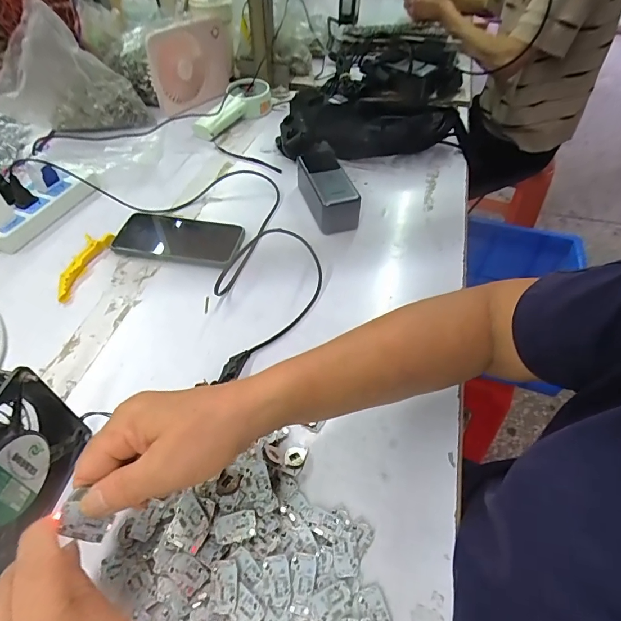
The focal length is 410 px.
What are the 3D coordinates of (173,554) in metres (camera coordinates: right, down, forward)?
(-0.097, 0.173, 0.289)

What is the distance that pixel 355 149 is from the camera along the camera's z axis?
27.54 inches

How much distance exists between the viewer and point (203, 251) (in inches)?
21.00

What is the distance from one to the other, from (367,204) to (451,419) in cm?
33.4

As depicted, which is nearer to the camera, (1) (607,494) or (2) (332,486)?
(1) (607,494)

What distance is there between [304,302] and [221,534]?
255 millimetres

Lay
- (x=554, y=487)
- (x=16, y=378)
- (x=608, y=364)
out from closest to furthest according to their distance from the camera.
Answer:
(x=554, y=487), (x=608, y=364), (x=16, y=378)

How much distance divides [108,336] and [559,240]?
0.838 meters

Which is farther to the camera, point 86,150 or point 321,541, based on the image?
point 86,150

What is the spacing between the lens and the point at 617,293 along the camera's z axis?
0.806 ft

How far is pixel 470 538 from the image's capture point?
0.966 feet

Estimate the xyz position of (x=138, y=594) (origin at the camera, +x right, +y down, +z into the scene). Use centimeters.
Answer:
(-12.2, 20.2, 29.0)

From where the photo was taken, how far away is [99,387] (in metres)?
0.405

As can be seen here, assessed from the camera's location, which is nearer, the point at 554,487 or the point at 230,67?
the point at 554,487

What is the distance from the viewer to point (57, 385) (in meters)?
0.406

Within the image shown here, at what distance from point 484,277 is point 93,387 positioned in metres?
0.836

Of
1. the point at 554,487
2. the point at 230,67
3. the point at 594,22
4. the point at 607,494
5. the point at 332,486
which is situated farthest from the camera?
the point at 594,22

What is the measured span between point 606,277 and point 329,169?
38.8cm

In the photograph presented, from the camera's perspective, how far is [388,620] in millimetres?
281

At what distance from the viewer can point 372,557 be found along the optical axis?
0.310m

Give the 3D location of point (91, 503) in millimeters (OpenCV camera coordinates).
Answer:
(-127, 112, 237)

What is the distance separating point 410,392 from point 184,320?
10.43 inches

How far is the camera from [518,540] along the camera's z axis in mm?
230
